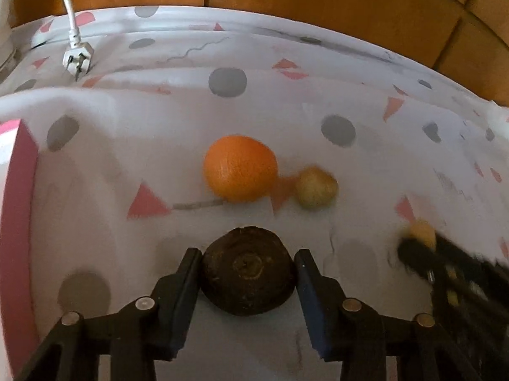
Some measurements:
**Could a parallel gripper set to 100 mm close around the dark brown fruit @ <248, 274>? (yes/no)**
yes

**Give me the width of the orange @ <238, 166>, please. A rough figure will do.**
40 mm

